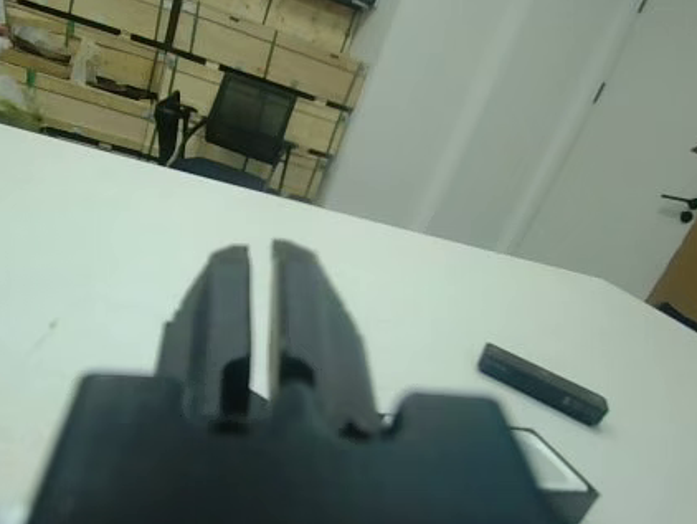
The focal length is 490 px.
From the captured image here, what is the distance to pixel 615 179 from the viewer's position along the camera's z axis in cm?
293.6

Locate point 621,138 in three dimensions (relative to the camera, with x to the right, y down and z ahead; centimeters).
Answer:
(143.9, -65.6, 297.2)

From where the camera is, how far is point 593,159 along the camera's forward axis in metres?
3.099

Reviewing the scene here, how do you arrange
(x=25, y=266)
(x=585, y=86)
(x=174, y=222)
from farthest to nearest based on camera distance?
(x=585, y=86), (x=174, y=222), (x=25, y=266)

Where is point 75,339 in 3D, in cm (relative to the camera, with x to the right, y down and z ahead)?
(-14.3, 4.1, 23.5)

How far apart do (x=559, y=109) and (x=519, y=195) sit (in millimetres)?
534

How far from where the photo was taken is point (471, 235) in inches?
134.62

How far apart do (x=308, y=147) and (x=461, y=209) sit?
1.064 metres

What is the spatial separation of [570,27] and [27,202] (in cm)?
336.5

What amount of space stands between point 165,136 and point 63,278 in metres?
2.224

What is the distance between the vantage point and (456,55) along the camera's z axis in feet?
9.929

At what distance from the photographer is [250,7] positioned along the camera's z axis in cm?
300.9

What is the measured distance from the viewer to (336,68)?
117.81 inches

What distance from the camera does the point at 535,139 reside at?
329.9 centimetres

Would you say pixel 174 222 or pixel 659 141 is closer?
pixel 174 222

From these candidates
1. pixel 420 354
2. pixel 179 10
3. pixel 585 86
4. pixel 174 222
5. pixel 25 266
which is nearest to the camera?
pixel 25 266

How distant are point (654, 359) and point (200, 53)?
2.683m

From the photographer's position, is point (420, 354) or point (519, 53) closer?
point (420, 354)

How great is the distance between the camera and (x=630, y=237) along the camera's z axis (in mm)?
2771

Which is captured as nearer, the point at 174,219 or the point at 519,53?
the point at 174,219

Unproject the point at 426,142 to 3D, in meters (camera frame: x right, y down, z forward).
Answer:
(0.460, -0.718, 3.155)

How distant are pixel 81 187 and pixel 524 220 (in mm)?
3249

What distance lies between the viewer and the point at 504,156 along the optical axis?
329.1cm
